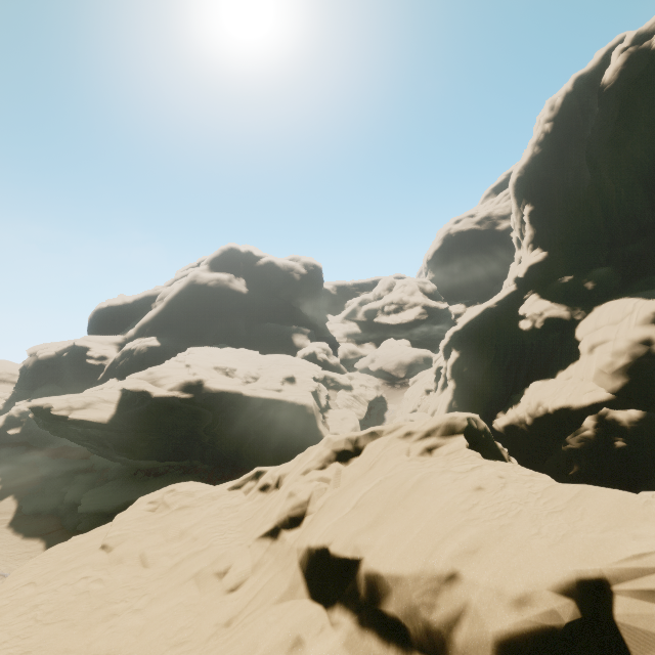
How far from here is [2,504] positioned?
4244 cm

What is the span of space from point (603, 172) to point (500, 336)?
18.4 metres

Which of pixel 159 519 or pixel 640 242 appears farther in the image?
pixel 640 242

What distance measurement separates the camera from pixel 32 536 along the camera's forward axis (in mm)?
38562

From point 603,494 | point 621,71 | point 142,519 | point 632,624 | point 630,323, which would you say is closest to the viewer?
point 632,624

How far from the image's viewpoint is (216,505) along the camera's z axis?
14.2 m

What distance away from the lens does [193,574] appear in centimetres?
1088

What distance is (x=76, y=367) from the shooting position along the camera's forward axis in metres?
64.0

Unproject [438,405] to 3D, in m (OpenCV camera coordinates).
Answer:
(14.13, 9.97, 41.69)

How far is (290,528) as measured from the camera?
11266mm

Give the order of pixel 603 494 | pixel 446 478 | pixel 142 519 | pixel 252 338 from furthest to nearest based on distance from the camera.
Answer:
pixel 252 338 → pixel 142 519 → pixel 446 478 → pixel 603 494

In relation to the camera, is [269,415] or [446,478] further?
[269,415]

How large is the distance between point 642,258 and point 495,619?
38684 mm

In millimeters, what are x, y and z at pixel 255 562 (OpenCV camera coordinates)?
(-2401, 7816, 10898)

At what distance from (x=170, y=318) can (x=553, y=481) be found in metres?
77.3

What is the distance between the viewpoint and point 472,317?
1490 inches

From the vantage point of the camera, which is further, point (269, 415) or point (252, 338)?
point (252, 338)

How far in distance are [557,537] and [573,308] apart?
103 feet

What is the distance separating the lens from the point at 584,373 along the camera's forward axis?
87.0 ft

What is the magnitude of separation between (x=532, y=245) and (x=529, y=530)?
3906 cm

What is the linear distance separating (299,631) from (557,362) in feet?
106

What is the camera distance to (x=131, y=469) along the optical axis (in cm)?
4538

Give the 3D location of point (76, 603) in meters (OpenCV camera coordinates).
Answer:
(-7.90, 8.67, 10.30)
